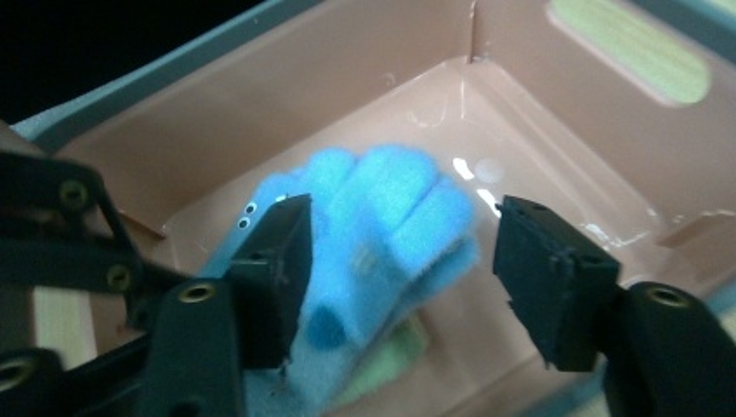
<question>What's the camera's distance to point <525, 218>?</question>
<answer>Roughly 8.9 centimeters from the viewpoint.</answer>
<question>I want to know how far point <483, 339> is from the camera.</question>
<answer>The depth is 17.4 centimeters.</answer>
<question>Estimate the distance between the camera and point <266, 258>.</question>
<answer>The camera is 7.0 centimeters from point <266, 258>.</answer>
<question>Please tell me the depth of point <700, 40> as seen from the camera.</question>
<answer>Looks like 13.2 centimeters.</answer>
<question>Which has the larger depth value, point <710, 84> or point <285, 231>?</question>
<answer>Point <710, 84>.</answer>
